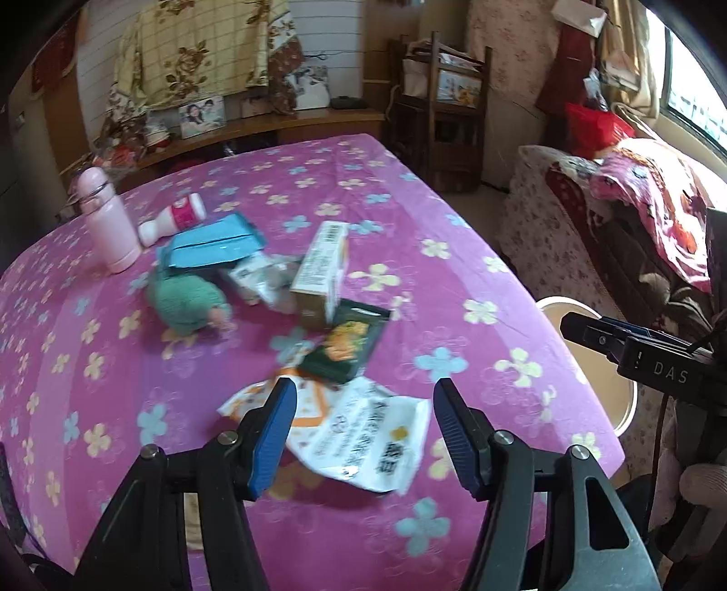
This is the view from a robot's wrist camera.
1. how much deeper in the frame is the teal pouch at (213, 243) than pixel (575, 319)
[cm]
11.9cm
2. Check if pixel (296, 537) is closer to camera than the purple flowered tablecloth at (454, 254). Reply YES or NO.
YES
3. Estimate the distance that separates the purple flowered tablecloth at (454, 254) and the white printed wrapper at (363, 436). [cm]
24.6cm
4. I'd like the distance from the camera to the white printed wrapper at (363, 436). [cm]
17.7cm
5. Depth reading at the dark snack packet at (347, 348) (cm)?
20.2cm
